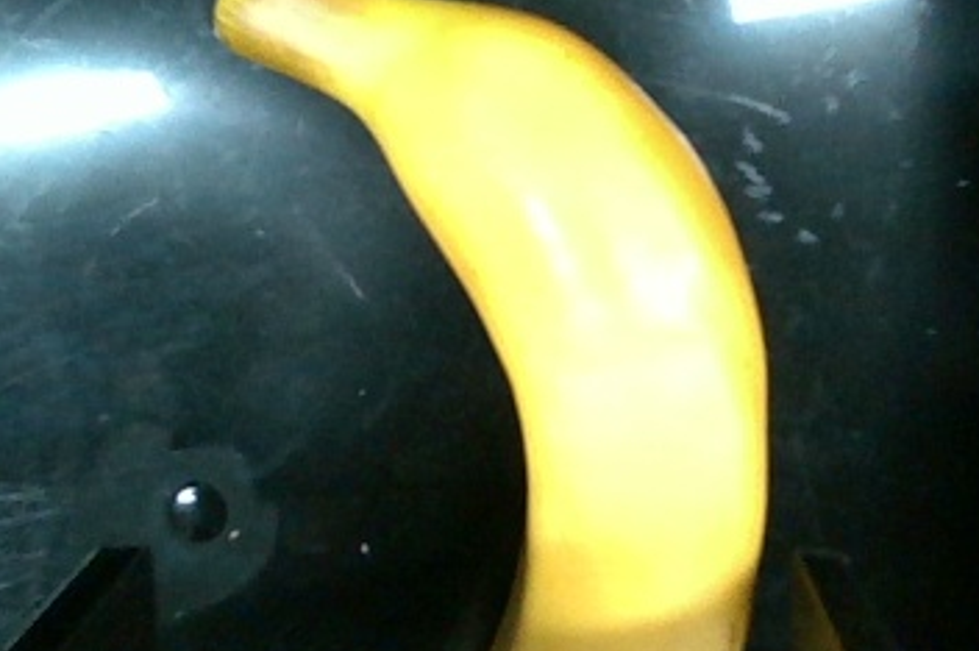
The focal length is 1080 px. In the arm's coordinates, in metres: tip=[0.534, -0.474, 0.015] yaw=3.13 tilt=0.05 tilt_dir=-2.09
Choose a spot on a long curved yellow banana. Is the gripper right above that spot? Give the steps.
Long curved yellow banana: pixel (577, 218)
Going straight down, the gripper lands at: (476, 573)
Gap right in the picture ≈ 0.015 m
Gap up in the picture ≈ 0.062 m
Picture right, in the arm's axes = (cos(yaw), sin(yaw)) = (cos(3.13), sin(3.13)) = (-1.000, 0.012)
Picture up, in the arm's axes = (-sin(yaw), cos(yaw)) = (-0.012, -1.000)
Move = gap right × picture right + gap up × picture up = 0.015 × (-1.000, 0.012) + 0.062 × (-0.012, -1.000) = (-0.016, -0.062) m
Target = tip + move = (0.534, -0.474) + (-0.016, -0.062) = (0.518, -0.536) m
Length of the move = √((-0.016)² + (-0.062)²) = 0.064 m
Lined up (within 0.02 m)? 0.064 ≥ 0.02, so no
